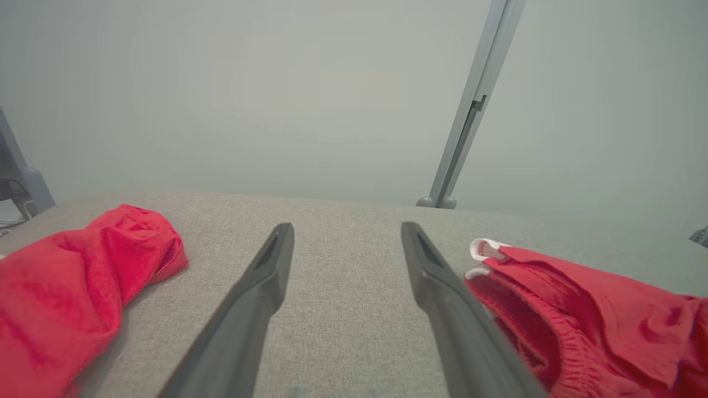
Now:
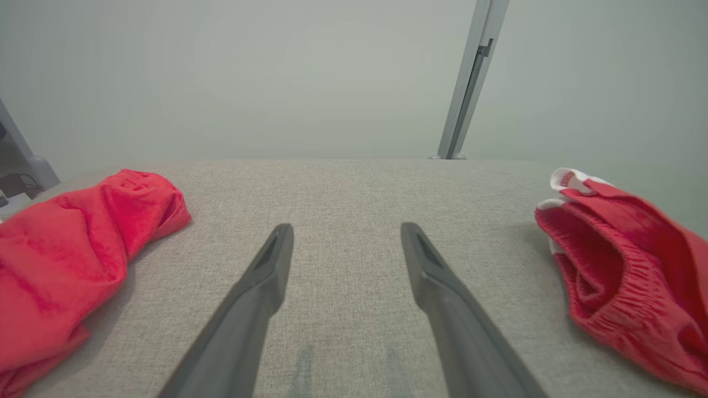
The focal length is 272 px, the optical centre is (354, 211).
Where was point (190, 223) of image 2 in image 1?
[186, 268]
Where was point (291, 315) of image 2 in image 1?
[282, 378]
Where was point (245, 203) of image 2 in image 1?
[242, 248]
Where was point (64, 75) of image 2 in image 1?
[70, 91]
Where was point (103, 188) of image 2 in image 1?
[104, 230]
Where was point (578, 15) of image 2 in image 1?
[565, 81]
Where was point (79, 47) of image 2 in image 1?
[89, 67]
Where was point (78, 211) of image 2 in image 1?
[78, 254]
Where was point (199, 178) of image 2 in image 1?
[198, 215]
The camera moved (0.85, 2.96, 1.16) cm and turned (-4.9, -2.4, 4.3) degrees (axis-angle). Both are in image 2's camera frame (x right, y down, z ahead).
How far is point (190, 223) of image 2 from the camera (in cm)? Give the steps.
In image 1: (186, 268)
Lens distortion: small
With the camera's turn undone = (186, 268) rotated by (4.9, 2.4, -4.3) degrees = (207, 255)
Disparity in y = 255 − 223 = 32 px
Pixels from centre = 255 − 211 = 44 px
Depth = (focal length × move down − pixels from centre × move ahead) ÷ disparity = (272 × 2.96 − 44 × 1.16) ÷ 32 = (805.12 − 51.04) ÷ 32 = 754.08 ÷ 32 = 23.6 cm
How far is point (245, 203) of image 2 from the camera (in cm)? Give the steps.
In image 1: (242, 248)
Lens distortion: small
With the camera's turn undone = (242, 248) rotated by (4.9, 2.4, -4.3) degrees = (258, 232)
Disparity in y = 232 − 203 = 29 px
Pixels from centre = 232 − 211 = 21 px
Depth = (focal length × move down − pixels from centre × move ahead) ÷ disparity = (272 × 2.96 − 21 × 1.16) ÷ 29 = (805.12 − 24.36) ÷ 29 = 780.76 ÷ 29 = 26.9 cm
